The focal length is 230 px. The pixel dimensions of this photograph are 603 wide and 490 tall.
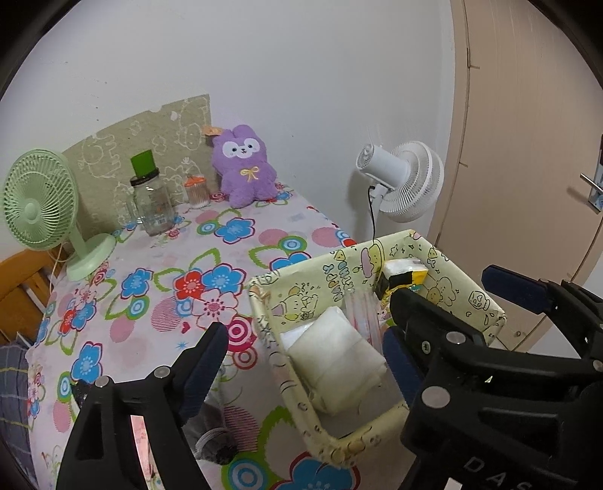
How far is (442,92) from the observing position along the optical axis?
2.346ft

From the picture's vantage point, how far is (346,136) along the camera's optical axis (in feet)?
2.269

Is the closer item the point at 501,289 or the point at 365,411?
the point at 501,289

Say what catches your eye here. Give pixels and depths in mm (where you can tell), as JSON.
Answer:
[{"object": "green desk fan", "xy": [38, 204]}, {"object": "yellow cartoon-print box", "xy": [332, 264], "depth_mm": 220}, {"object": "purple plush", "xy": [245, 166], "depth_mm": 486}, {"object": "green lid", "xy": [143, 163], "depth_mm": 359}, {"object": "small orange-lidded jar", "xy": [196, 190], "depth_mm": 500}, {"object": "door", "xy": [528, 151]}]

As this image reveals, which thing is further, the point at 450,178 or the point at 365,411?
the point at 450,178

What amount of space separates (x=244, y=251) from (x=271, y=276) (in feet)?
0.680

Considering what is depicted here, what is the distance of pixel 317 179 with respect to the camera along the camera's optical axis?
29.30 inches

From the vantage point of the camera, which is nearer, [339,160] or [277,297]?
[277,297]

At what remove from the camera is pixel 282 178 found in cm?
68.7

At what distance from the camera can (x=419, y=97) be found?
0.693m

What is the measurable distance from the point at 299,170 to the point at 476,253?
3.129 feet

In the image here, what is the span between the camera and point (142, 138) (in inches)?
16.31

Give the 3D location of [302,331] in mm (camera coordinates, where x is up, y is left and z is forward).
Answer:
(-75, 2, 251)

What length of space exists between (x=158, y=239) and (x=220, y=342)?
0.447 m

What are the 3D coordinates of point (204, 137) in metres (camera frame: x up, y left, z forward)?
(0.328, 0.260, 0.502)

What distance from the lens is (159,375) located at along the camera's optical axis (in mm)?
67

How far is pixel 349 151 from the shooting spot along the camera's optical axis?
73.3 cm

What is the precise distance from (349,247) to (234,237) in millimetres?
266
